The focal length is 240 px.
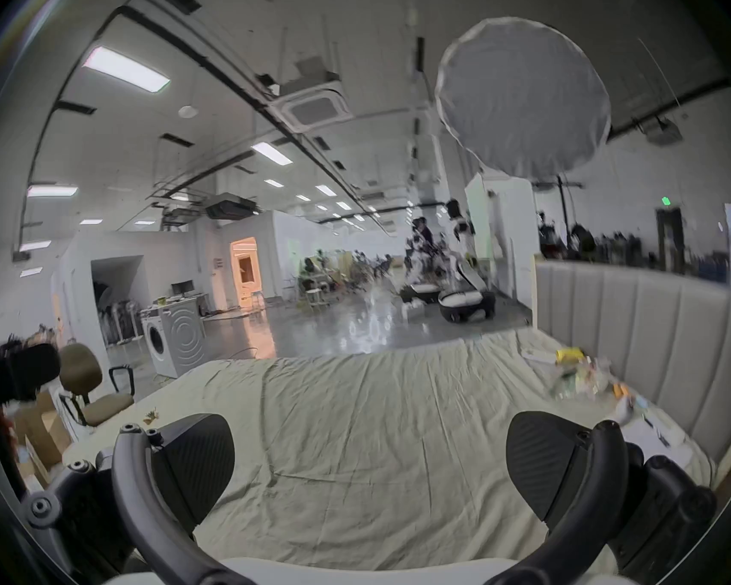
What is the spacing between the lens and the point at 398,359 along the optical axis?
1038 mm

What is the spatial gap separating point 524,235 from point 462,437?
2920 mm

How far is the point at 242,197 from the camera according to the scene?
6802mm

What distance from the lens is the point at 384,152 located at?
7229 millimetres

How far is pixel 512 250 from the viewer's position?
10.055ft

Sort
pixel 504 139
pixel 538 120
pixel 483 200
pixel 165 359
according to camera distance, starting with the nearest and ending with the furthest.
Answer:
pixel 538 120 < pixel 504 139 < pixel 165 359 < pixel 483 200

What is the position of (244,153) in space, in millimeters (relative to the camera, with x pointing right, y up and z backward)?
(-2649, 3038, -4360)

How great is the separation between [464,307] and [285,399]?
244.2cm

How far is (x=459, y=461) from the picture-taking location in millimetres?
426

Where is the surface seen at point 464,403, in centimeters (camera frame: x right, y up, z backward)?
(29.1, -32.7, -63.1)

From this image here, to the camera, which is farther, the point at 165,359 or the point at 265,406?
the point at 165,359

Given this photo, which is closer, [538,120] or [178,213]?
[538,120]

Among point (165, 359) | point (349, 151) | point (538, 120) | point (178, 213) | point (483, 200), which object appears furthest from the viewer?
point (349, 151)

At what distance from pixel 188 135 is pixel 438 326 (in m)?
7.487

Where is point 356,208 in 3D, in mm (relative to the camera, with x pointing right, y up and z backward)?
(-308, 2770, -7710)

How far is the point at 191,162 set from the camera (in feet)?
18.429

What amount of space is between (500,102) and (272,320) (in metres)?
5.245

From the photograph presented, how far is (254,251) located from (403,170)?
18.424 ft

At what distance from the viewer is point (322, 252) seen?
24.900ft

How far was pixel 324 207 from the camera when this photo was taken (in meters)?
7.765

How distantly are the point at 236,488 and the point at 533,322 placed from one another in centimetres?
138.6

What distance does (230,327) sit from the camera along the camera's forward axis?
5.059 meters

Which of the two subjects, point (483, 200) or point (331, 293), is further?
point (331, 293)
